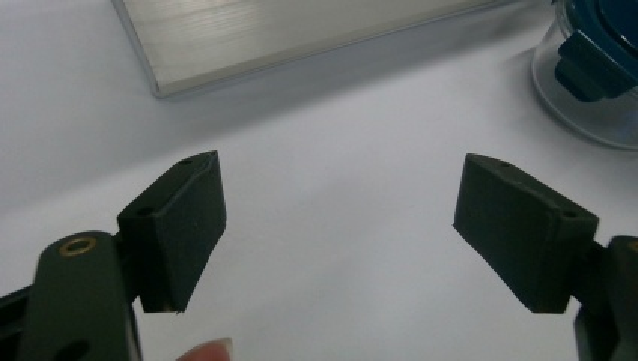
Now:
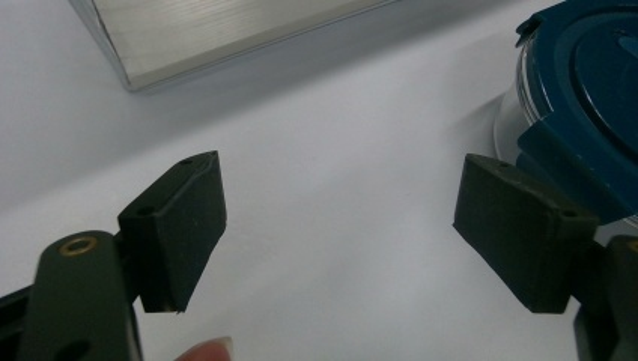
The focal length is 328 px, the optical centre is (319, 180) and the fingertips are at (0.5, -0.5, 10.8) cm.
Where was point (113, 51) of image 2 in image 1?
[146, 60]
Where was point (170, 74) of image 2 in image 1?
[197, 84]
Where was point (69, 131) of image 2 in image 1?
[99, 132]
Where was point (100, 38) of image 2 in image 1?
[137, 46]
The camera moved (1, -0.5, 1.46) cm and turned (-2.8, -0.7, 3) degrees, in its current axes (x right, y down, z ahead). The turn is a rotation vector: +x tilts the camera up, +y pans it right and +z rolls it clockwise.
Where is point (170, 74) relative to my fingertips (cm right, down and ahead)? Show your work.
In image 1: (197, 84)
Lens distortion: small
Corrected for the turn = (197, 84) rotated by (2.8, 0.7, -3) degrees = (194, 73)
Disparity in x = 194 - 170 = 24 px
Pixels from centre = 194 - 319 = -125 px
Depth = (focal length × move right - pixels from centre × move ahead) / disparity = (328 × 1 - (-125) × 1.46) / 24 = (328 - (-182.5)) / 24 = 510.5 / 24 = 21.3 cm
Right of the camera = (x - centre x) × depth / focal length = (170 - 319) × 21.3 / 328 = -9.7 cm
Down from the camera = (y - centre y) × depth / focal length = (74 - 180) × 21.3 / 328 = -6.9 cm
Offset = (right, down, depth) - fingertips = (-9.7, -6.9, 21.3) - (0.5, -0.5, 10.8) = (-10.2, -6.4, 10.5) cm
Would closing now pinch that exact spot? no
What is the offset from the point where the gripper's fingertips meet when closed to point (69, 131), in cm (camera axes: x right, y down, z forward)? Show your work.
In image 1: (99, 132)
Lens distortion: small
Corrected for the turn = (99, 132) rotated by (2.8, 0.7, -3) degrees = (101, 127)
Disparity in x = 101 - 69 = 32 px
Pixels from centre = 101 - 319 = -218 px
Depth = (focal length × move right - pixels from centre × move ahead) / disparity = (328 × 1 - (-218) × 1.46) / 32 = (328 - (-318.28)) / 32 = 646.28 / 32 = 20.2 cm
Right of the camera = (x - centre x) × depth / focal length = (69 - 319) × 20.2 / 328 = -15.4 cm
Down from the camera = (y - centre y) × depth / focal length = (131 - 180) × 20.2 / 328 = -3.0 cm
Offset = (right, down, depth) - fingertips = (-15.4, -3.0, 20.2) - (0.5, -0.5, 10.8) = (-15.9, -2.5, 9.4) cm
Would closing now pinch that exact spot? no
